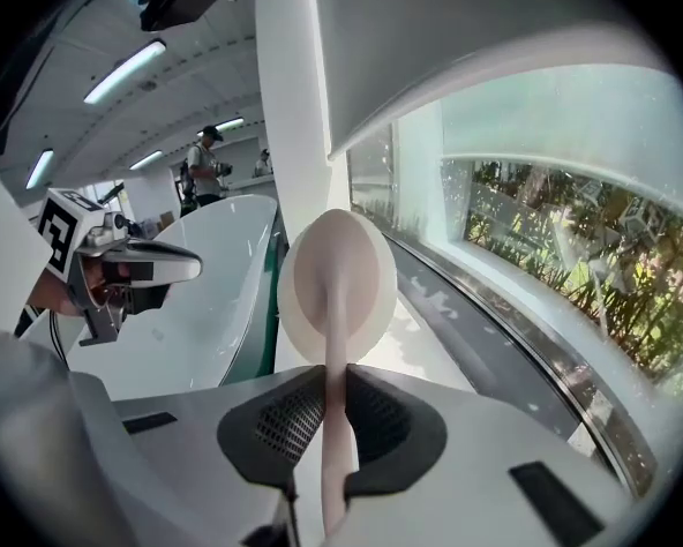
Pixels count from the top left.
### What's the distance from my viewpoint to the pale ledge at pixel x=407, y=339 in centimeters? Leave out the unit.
27.1

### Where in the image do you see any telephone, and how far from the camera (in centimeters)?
Not in frame

